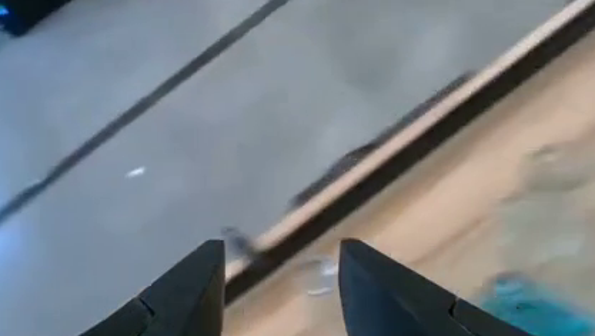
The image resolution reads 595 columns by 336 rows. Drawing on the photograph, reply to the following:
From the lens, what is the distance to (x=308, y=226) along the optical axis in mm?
536

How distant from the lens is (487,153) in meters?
0.533

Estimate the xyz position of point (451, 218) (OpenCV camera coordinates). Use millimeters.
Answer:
(161, 53, 509)

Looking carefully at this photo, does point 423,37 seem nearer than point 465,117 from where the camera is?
No

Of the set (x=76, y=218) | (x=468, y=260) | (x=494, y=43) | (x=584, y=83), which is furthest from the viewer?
(x=76, y=218)

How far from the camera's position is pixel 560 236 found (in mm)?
433

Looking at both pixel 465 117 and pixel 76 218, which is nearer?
pixel 465 117

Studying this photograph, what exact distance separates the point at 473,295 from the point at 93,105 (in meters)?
1.996

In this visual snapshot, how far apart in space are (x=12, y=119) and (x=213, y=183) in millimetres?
1273

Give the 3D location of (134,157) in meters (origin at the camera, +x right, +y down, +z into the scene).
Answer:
(-0.665, -0.041, 1.825)

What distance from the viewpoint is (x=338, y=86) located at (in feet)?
5.609

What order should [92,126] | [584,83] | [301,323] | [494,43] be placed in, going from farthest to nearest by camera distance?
[92,126]
[494,43]
[584,83]
[301,323]

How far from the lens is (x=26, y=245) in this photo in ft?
5.840

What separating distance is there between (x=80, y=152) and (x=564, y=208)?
1.908 metres

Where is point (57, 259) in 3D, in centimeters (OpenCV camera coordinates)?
(-93.9, 35.7, 170.2)

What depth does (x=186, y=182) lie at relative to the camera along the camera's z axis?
1699mm

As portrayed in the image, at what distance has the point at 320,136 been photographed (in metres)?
1.630

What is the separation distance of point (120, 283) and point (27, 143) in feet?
3.154

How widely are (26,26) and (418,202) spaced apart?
270.2cm

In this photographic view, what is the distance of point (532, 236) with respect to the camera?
0.437 m

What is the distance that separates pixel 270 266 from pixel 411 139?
219mm

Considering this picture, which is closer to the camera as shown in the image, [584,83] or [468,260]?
[468,260]

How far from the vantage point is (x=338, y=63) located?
1761 mm
